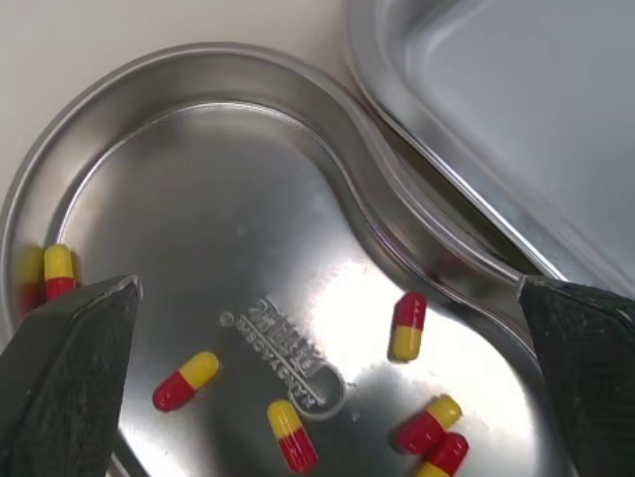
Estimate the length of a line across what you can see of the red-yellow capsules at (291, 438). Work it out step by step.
True size ≈ 2.0 cm
Edges: (274, 401), (307, 470)
Size in the image = √((307 − 274)² + (470 − 401)²) = 76 px
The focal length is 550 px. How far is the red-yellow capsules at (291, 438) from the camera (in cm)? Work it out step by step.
Depth = focal length × true size ÷ size in the image = 550 × 2.0 ÷ 76 = 14.5 cm
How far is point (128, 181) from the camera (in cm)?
17.7
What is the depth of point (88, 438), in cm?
7.4
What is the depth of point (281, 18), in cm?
19.4
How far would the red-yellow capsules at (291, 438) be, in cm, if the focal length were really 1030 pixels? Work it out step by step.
Depth = focal length × true size ÷ size in the image = 1030 × 2.0 ÷ 76 = 27.1 cm
